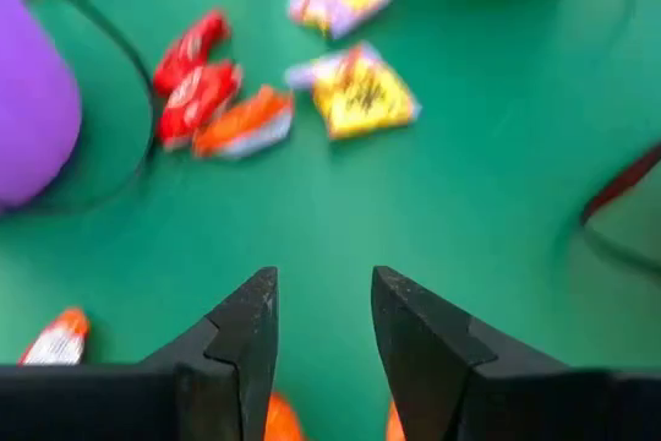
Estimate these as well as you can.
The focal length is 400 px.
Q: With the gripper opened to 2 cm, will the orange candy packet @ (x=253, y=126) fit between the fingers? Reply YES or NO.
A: NO
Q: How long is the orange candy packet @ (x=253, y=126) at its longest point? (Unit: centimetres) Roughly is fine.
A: 7
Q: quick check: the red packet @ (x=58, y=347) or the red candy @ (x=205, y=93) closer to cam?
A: red packet
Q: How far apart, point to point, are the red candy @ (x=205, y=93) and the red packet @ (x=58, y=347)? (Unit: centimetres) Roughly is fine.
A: 19
